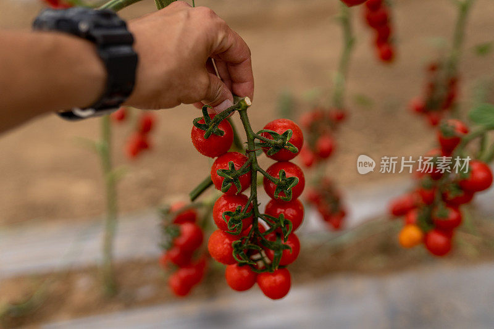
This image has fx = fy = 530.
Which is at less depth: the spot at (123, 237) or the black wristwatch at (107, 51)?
the black wristwatch at (107, 51)
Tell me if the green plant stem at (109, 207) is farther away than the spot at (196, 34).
yes
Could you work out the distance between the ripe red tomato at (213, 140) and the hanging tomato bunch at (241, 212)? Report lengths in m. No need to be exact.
0.06 m
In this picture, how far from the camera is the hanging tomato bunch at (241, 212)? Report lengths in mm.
388 mm
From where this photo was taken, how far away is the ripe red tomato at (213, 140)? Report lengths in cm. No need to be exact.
40 cm
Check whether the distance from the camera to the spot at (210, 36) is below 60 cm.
yes
